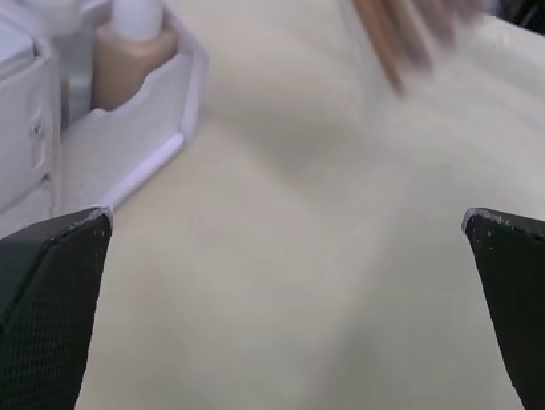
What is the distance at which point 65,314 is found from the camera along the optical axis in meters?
0.075

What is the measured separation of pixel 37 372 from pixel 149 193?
24.1 centimetres

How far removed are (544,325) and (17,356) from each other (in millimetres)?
73

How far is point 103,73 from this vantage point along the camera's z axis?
0.255 metres

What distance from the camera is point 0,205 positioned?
177 millimetres

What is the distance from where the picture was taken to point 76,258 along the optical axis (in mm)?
80

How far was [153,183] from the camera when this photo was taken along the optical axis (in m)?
0.306

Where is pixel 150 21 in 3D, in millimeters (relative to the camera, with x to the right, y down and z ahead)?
(-61, -91, 255)

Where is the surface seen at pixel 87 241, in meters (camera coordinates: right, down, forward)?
(-0.031, 0.006, 0.086)

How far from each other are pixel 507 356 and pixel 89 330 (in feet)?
0.231

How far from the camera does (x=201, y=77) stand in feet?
0.951

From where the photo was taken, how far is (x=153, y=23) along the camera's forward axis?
0.257 metres

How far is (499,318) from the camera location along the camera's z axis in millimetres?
94

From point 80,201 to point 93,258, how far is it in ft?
0.528

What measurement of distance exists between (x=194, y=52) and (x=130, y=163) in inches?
2.71

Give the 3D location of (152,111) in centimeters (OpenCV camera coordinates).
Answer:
(-6.3, -4.9, 26.8)

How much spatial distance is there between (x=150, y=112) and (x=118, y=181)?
39 millimetres

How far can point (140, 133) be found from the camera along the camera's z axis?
26.7cm
